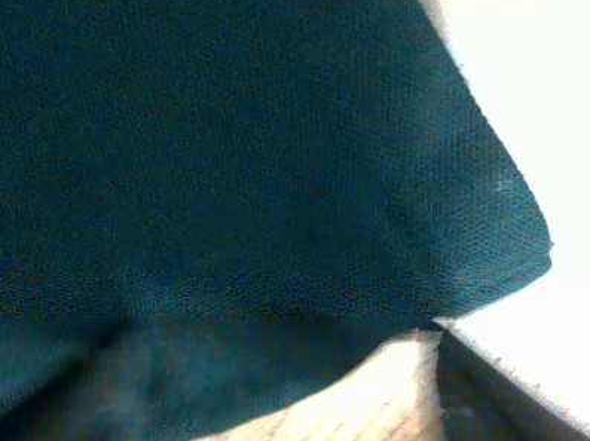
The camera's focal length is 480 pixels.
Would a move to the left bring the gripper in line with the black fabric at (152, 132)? yes
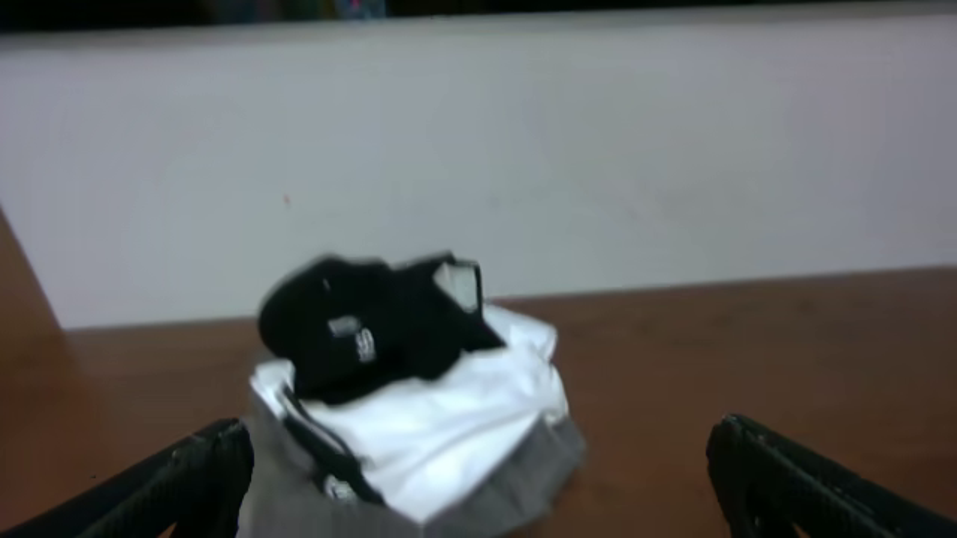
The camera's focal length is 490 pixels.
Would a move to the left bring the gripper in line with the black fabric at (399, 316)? yes
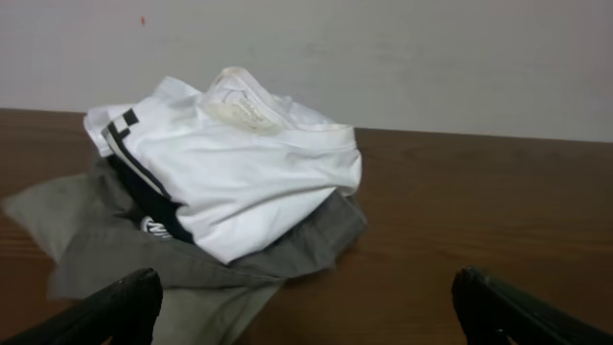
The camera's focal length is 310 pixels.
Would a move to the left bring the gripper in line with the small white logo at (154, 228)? yes
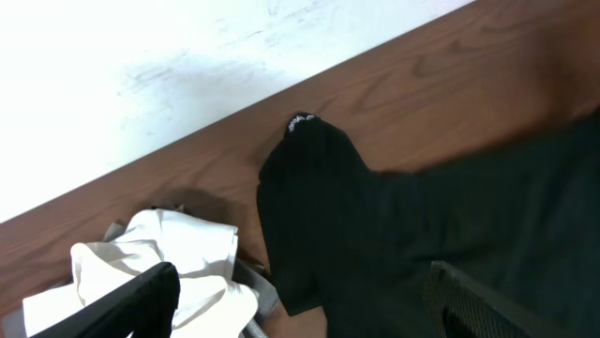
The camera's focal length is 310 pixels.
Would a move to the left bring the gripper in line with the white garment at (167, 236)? yes
